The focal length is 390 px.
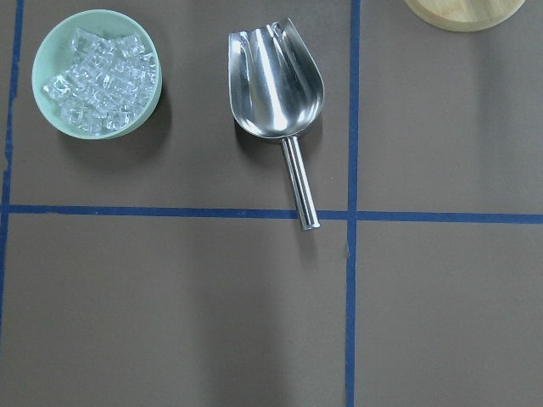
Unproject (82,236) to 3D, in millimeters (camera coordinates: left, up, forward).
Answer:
(217, -40, 449)

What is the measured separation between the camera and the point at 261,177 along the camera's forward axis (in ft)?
1.437

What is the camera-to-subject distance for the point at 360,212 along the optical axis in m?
0.428

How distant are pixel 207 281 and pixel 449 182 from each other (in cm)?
28.5

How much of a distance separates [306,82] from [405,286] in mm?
240

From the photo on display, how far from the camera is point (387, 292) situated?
16.60 inches

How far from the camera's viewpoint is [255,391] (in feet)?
1.396

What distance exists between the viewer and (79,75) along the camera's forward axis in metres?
0.421

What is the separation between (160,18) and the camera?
1.498 feet

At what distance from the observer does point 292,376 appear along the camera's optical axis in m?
0.424

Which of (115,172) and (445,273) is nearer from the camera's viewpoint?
(445,273)

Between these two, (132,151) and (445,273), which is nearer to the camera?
(445,273)

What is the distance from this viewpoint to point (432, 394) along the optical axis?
1.353 feet

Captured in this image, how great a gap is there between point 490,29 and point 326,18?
7.11 inches

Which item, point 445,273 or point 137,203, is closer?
point 445,273

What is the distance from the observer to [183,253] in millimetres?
440

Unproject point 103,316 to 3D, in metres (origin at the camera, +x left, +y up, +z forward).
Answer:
(0.190, -0.129, 0.442)

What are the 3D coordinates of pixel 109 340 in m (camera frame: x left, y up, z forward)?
(0.183, -0.155, 0.440)

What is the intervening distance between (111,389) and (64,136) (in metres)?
0.293

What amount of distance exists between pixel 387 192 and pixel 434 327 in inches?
5.96

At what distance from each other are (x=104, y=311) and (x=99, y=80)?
25.4 centimetres
